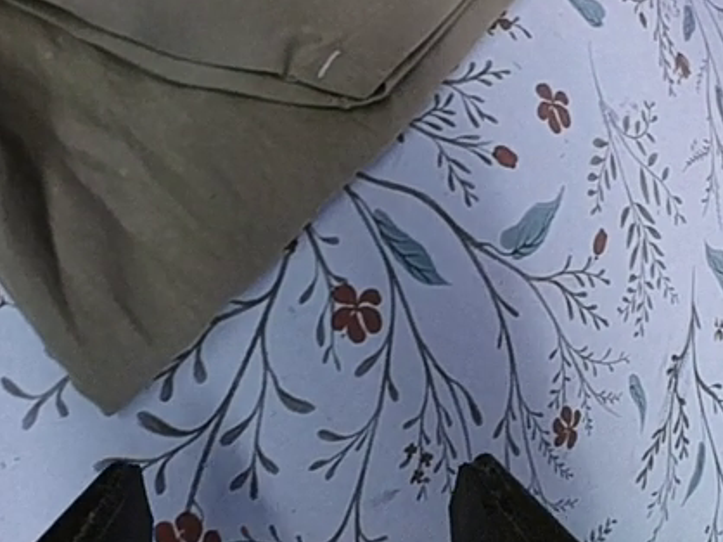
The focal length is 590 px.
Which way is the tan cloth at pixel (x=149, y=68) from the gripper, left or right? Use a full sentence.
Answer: Horizontally, the tan cloth at pixel (x=149, y=68) is offset from the gripper to the left.
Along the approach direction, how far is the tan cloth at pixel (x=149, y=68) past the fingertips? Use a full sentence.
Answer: The remaining forward travel before the fingers are even with the tan cloth at pixel (x=149, y=68) is 0.07 m.
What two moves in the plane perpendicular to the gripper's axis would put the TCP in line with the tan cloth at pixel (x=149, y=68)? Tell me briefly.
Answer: Shift 0.03 m to the left and 0.06 m up.
